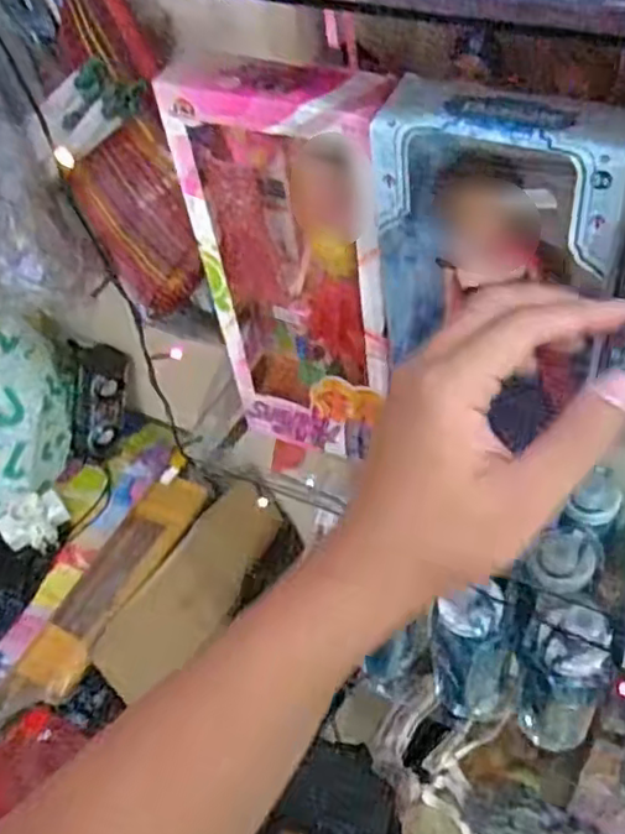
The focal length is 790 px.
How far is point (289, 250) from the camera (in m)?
0.540
